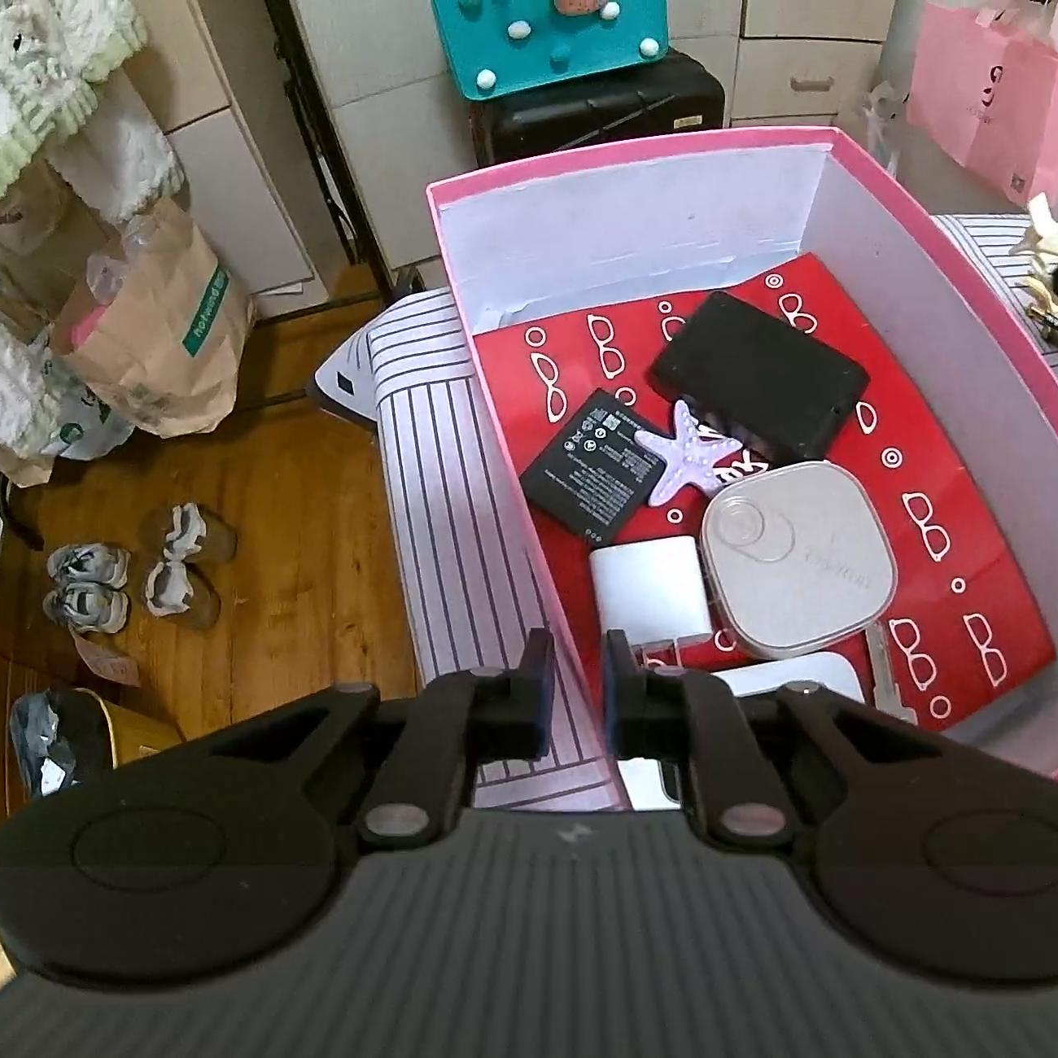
If a tool must reach the lilac starfish from the side not facing the key @ (885, 668), is that left or right, from the camera's view? -> left
Printing this photo line by line beginning at the top, would the lilac starfish start printing later than the key @ (885, 668)? -> no
Splitting the picture with one vertical line so the key @ (885, 668) and the white charger block @ (649, 587) land on different sides, which side gets the key @ (885, 668): left or right? -> right
If someone accidentally deleted half the image and the part of the black case @ (759, 379) survived, which half went, left or right? -> left
